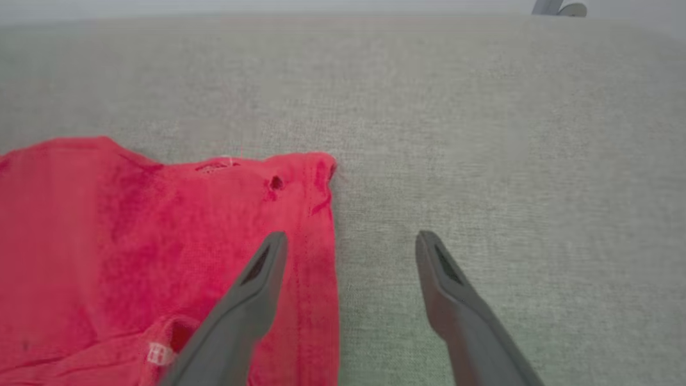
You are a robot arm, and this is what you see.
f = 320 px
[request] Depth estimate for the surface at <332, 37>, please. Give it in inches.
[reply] It's 10.3 inches away.
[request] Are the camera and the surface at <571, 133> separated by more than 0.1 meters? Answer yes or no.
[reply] Yes
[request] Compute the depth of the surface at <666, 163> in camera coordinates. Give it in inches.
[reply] Approximately 7.4 inches.
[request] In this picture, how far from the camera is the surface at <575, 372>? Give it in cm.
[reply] I'd say 13.2 centimeters.
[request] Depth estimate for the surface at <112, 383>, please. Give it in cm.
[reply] 12.2 centimeters, roughly.
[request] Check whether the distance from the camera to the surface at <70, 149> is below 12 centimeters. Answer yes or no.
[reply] No
